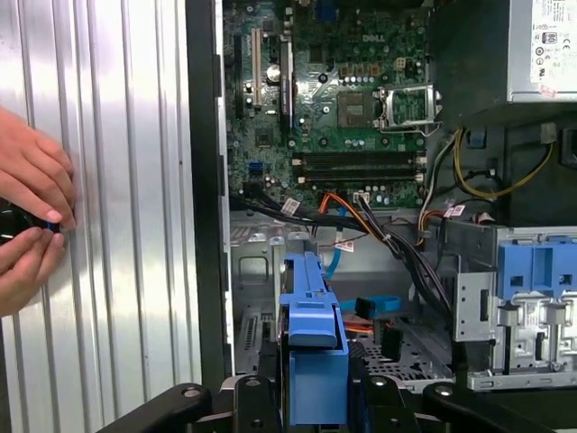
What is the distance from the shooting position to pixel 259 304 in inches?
17.85

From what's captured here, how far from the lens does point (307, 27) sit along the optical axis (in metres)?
0.41

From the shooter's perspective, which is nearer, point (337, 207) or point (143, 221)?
point (337, 207)

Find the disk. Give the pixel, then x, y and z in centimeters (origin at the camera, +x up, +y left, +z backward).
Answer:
(312, 306), at (-3.2, -1.0, -13.6)

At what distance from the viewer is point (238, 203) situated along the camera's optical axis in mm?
405

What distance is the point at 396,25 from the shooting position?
41.9cm

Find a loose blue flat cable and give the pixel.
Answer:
(373, 304)

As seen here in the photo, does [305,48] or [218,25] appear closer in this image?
[218,25]

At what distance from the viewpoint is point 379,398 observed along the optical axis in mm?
100

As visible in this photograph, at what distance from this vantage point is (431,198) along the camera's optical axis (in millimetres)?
433

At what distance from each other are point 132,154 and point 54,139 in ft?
0.31

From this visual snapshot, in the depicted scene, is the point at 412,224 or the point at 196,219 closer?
the point at 196,219

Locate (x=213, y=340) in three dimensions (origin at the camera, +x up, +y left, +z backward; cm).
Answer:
(-9.6, 5.8, -28.4)

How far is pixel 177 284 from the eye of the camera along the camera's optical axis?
45.5 cm

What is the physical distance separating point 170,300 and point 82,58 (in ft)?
1.03

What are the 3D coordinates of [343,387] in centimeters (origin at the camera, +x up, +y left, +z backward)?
(-5.7, -1.9, -12.1)

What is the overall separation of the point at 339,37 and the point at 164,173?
0.873 ft

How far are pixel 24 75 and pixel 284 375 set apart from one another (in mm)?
491

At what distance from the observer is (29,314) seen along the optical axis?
45.2 centimetres
